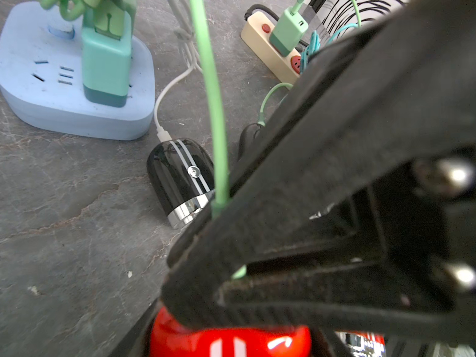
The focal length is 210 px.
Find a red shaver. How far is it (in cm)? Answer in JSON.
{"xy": [226, 345], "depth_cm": 5.8}
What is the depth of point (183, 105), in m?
0.23
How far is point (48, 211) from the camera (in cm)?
13.6
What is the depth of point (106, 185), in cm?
16.0
